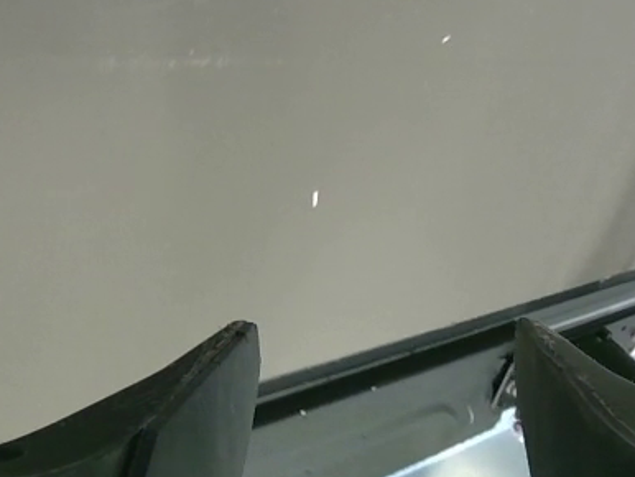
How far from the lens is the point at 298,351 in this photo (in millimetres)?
356

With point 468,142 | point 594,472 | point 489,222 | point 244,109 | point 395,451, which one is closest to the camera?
point 594,472

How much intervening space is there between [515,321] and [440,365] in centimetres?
7.9

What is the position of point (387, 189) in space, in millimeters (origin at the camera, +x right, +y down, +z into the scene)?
(35, -24, 315)

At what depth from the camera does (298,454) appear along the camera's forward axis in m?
0.414

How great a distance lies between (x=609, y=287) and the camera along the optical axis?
0.527m

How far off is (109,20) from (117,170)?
2.14 inches

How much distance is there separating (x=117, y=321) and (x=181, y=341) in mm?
36

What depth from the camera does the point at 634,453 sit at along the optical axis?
0.073m

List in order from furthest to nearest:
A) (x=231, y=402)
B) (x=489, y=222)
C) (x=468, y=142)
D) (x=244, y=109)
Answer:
(x=489, y=222)
(x=468, y=142)
(x=244, y=109)
(x=231, y=402)

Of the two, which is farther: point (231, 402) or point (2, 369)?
point (2, 369)

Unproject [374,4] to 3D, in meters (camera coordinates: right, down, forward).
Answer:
(0.022, -0.090, 0.248)

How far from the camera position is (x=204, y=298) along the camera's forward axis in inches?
11.74

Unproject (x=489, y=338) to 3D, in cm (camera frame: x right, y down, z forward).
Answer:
(12.9, 7.5, 47.2)

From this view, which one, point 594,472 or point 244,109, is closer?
point 594,472

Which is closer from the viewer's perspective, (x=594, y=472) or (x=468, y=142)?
(x=594, y=472)

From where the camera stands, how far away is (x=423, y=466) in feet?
1.728

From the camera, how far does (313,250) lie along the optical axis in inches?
12.38

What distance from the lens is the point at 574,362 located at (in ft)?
0.356

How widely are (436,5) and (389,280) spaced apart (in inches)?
6.07

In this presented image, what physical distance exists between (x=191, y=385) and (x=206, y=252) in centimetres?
18.1

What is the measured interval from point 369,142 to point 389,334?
14.7 centimetres

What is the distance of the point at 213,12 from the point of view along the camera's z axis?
0.723ft
